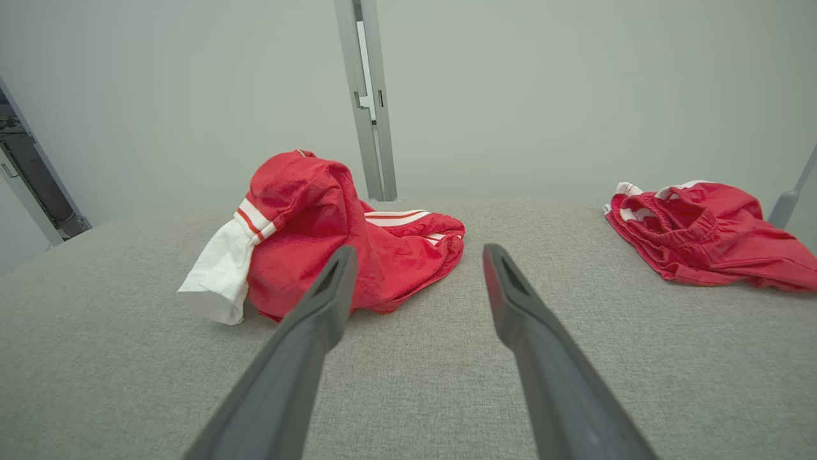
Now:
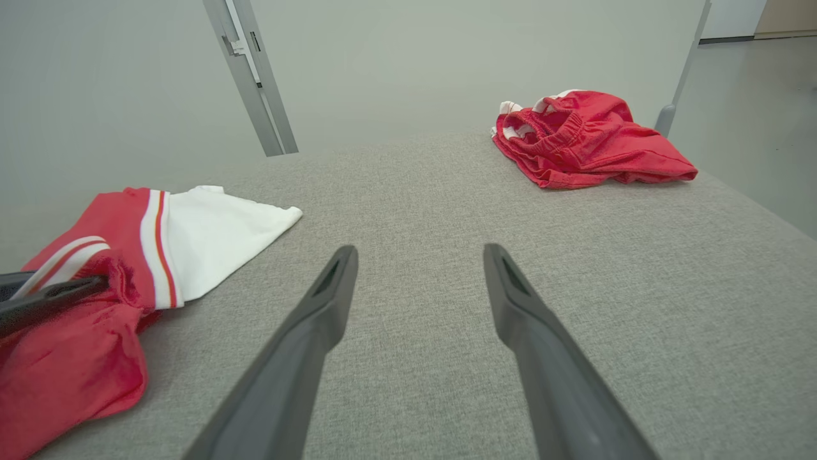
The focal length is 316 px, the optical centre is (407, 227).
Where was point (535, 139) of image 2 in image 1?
[659, 228]
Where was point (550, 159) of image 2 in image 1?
[677, 252]
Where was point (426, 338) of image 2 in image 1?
hidden
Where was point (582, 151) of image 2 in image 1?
[714, 250]
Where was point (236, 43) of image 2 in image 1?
[364, 98]
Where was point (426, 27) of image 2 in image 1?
[535, 95]
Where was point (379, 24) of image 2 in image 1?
[491, 91]
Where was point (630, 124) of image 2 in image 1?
[762, 223]
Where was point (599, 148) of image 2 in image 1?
[731, 248]
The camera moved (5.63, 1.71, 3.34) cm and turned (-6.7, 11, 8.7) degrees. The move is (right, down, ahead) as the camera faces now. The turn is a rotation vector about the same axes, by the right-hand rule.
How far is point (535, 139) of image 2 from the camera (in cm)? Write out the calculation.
Match in image 1: (659, 228)
Lens distortion: small
Without the rotation = (659, 228) rotated by (6.7, -11, -8.7) degrees = (570, 163)
Shift in x = 570 − 535 = 35 px
Pixels from centre = 570 − 407 = 163 px
Depth = (focal length × move right − pixels from centre × move ahead) ÷ shift = (316 × 5.63 − 163 × 3.34) ÷ 35 = (1779.08 − 544.42) ÷ 35 = 1234.66 ÷ 35 = 35.3 cm
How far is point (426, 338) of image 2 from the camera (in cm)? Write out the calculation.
Match in image 1: hidden, so can't triangulate
Estimated depth ≈ 18.7 cm
